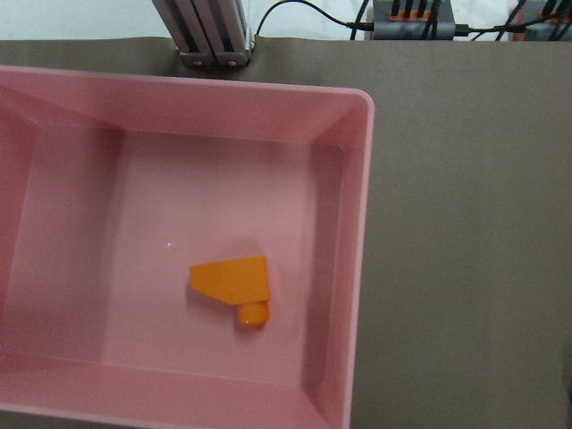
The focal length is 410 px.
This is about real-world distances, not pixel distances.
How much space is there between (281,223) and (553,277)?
246mm

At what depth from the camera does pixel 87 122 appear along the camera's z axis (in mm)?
401

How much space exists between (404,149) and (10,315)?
39.8cm

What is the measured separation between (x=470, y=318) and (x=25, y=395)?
0.357 m

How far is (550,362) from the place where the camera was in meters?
0.355

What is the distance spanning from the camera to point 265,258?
14.91 inches

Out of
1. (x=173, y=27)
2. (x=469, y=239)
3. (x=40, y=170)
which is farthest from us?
(x=40, y=170)

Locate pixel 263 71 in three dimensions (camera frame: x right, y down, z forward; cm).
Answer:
(-2.4, -14.0, 40.7)

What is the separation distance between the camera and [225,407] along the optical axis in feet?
1.005

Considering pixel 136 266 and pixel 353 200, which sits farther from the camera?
pixel 136 266

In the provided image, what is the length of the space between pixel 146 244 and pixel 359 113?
0.742 ft

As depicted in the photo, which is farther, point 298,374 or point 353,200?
point 298,374

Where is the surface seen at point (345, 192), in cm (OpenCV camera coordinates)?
(5.3, -1.9, 37.2)

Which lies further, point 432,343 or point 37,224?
point 37,224

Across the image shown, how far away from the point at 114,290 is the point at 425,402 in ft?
0.965

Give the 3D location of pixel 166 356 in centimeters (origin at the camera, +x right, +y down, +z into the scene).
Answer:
(-10.8, 12.8, 37.0)

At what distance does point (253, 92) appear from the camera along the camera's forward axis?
0.307m

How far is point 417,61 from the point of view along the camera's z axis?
402 mm

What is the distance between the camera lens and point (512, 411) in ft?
1.152

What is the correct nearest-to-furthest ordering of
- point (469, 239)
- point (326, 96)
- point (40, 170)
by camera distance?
point (326, 96)
point (469, 239)
point (40, 170)

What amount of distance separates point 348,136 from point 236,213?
124 mm

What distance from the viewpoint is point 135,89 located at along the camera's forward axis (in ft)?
1.053

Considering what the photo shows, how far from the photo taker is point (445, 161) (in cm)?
38.6
